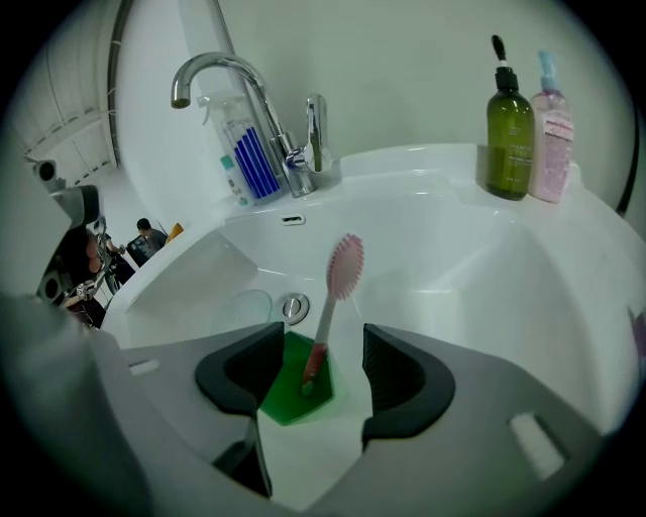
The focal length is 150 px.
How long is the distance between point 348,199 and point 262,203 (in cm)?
19.4

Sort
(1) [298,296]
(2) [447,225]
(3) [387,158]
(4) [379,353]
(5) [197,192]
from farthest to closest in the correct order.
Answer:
1. (5) [197,192]
2. (1) [298,296]
3. (3) [387,158]
4. (2) [447,225]
5. (4) [379,353]

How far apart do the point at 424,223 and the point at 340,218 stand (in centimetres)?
10.8

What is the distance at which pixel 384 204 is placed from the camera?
174 millimetres

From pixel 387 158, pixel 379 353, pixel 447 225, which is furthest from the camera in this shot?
pixel 387 158

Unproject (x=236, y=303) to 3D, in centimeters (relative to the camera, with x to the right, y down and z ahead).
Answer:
(-20.8, 12.2, 33.3)

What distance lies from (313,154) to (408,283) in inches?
8.69

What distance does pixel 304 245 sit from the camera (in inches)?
10.45

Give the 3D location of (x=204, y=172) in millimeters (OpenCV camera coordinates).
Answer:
(-437, -301, 442)

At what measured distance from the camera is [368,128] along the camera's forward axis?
0.327 meters

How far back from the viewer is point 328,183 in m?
0.265

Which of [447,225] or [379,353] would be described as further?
[447,225]

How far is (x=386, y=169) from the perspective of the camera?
220mm

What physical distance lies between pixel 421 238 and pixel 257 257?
0.338 meters

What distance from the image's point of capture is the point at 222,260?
1.279 ft

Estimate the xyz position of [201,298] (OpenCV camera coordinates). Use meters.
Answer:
(-0.320, 0.119, 0.333)

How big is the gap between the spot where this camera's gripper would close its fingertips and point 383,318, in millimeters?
135

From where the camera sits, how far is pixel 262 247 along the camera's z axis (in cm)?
32.6

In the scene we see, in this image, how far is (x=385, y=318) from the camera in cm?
19.6

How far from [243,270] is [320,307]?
25.9 cm

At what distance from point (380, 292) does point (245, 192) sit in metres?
0.337

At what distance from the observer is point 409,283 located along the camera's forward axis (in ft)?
0.655

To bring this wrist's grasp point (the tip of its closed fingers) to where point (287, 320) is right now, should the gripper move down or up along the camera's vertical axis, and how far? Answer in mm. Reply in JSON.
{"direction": "down", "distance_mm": 64}

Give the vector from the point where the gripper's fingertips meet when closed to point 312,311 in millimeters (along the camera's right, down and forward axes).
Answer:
(-10, 45, 141)

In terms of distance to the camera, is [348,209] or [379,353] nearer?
[379,353]

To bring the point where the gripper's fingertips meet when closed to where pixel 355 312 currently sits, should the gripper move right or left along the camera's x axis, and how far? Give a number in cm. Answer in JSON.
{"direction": "right", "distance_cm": 5.8}

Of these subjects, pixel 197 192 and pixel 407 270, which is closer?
pixel 407 270
